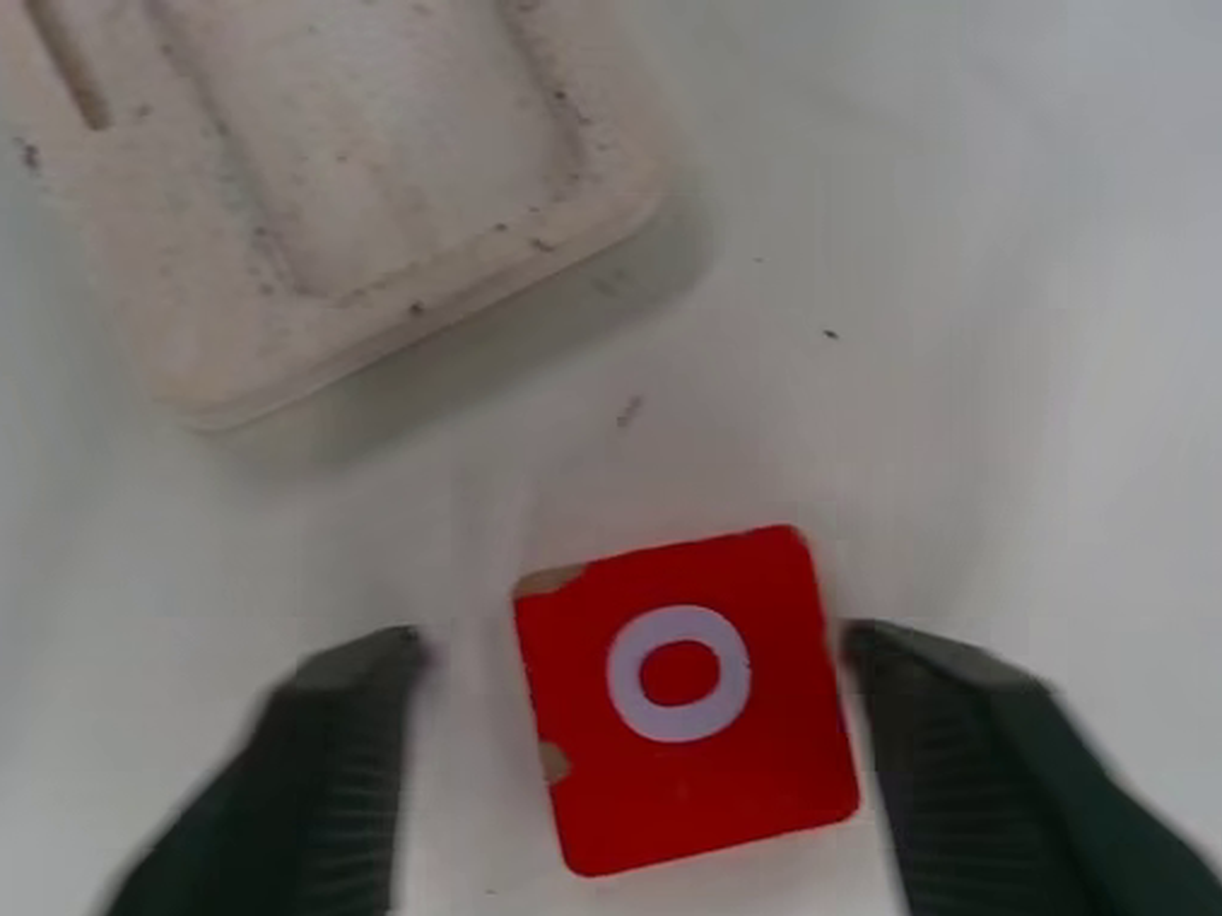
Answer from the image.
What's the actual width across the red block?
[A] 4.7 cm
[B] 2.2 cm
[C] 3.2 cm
C
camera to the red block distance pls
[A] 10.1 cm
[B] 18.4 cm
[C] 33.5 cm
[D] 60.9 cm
A
